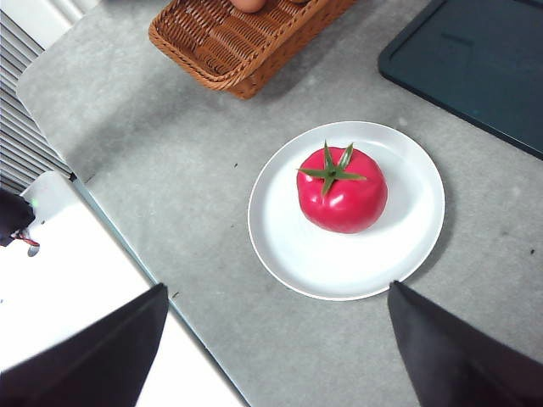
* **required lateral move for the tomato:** Right
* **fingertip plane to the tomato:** 8in
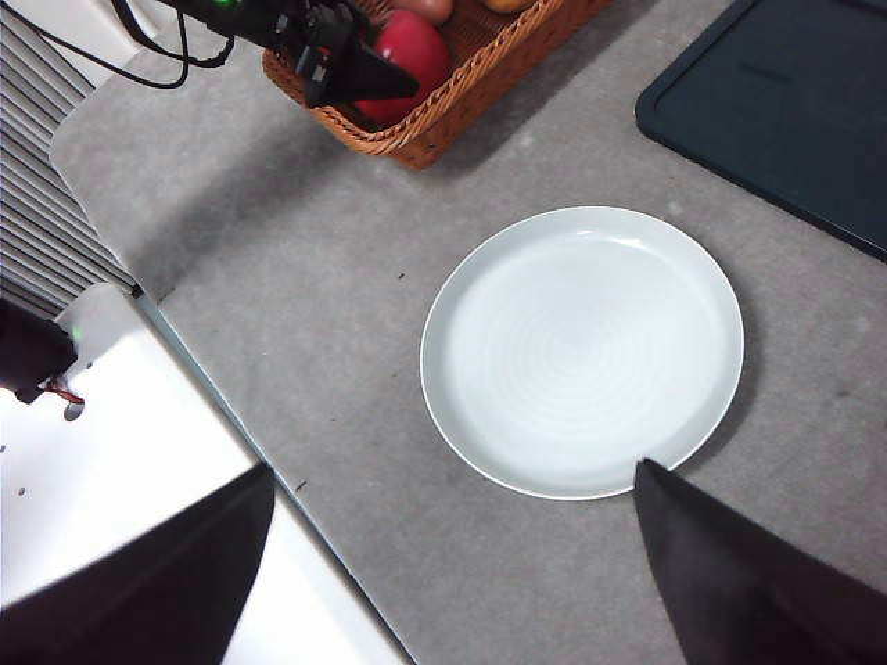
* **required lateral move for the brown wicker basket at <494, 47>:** Right
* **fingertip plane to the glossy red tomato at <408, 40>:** 16in
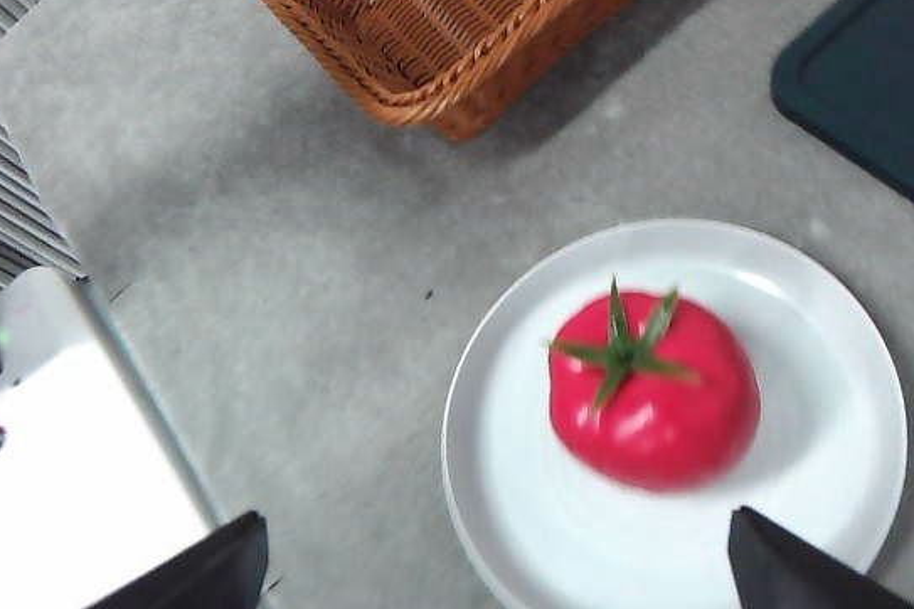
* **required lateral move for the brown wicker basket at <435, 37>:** Left
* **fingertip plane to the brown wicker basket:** 15in
